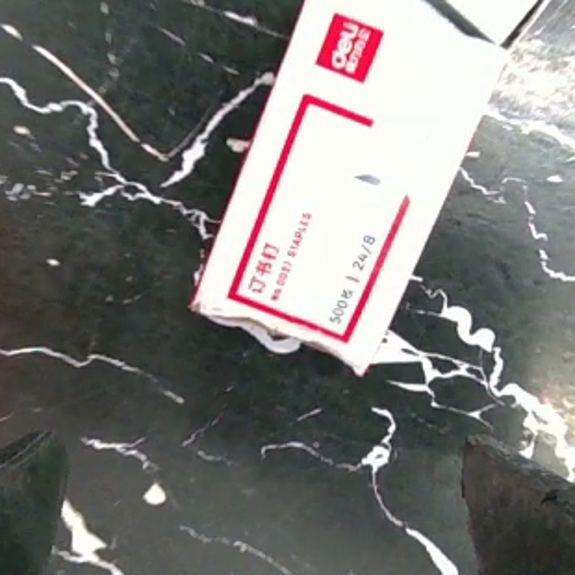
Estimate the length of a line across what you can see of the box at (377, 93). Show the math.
Actual size ≈ 3.8 cm
Endpoints: (290, 46), (468, 143)
Size in pixels = √((468 - 290)² + (143 - 46)²) = 203 px
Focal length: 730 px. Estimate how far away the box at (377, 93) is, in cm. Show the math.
Distance = focal length × actual size / size in pixels = 730 × 3.8 / 203 = 13.7 cm
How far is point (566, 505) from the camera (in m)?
0.103
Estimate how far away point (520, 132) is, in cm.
14.6
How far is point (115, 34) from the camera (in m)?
0.151
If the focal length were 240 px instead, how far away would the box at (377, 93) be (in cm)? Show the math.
Distance = focal length × actual size / size in pixels = 240 × 3.8 / 203 = 4.5 cm
